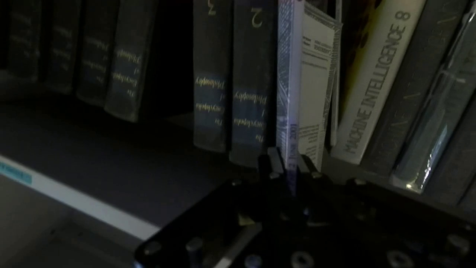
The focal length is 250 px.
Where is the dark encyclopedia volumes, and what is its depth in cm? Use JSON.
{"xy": [212, 75], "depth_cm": 27.6}
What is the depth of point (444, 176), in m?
0.314
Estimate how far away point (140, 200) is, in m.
0.292
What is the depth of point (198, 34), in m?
0.271
